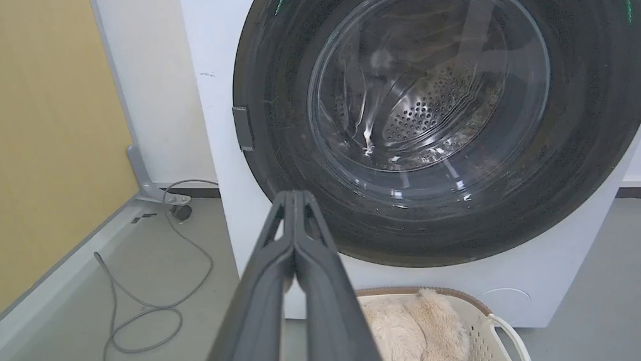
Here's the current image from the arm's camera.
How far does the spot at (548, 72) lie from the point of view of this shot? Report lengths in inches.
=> ~14.8 inches
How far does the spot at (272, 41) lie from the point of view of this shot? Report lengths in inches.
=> ~14.4 inches
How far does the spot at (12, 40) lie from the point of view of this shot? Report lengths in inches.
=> ~24.5 inches
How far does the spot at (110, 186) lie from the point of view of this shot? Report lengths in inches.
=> ~37.2 inches
